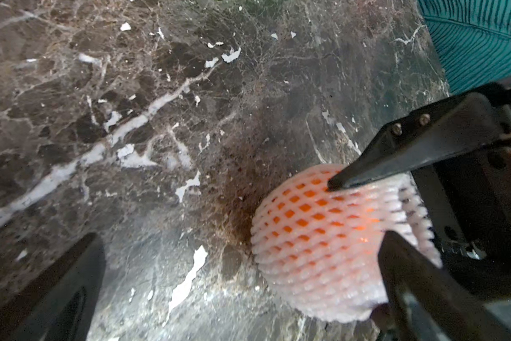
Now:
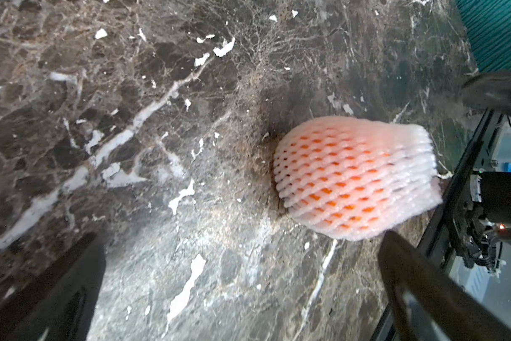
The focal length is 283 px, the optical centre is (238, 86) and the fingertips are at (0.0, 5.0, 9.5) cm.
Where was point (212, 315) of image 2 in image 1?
[211, 311]
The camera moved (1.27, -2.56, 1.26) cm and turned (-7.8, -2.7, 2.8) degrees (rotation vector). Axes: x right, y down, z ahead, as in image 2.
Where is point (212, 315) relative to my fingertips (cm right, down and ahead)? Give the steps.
Match in image 1: (211, 311)
Lens distortion: small
Without the rotation = (211, 311) rotated by (7.8, 2.7, -2.8) degrees = (235, 254)
Shift in y = 254 − 315 = -61 px
Pixels from centre = 254 − 86 = 168 px
Depth = (focal length × move down − pixels from centre × move ahead) ÷ shift = (283 × (-2.56) − 168 × 1.26) ÷ (-61) = (-724.48 − 211.68) ÷ (-61) = -936.16 ÷ (-61) = 15.3 cm
Right of the camera ≈ -1.4 cm
Down from the camera ≈ 11.6 cm
From the fingertips = (right, down, depth) − fingertips = (-1.4, 11.6, 15.3) − (0.0, 5.0, 9.5) = (-1.4, 6.6, 5.8) cm
Would closing now pinch that exact spot? no
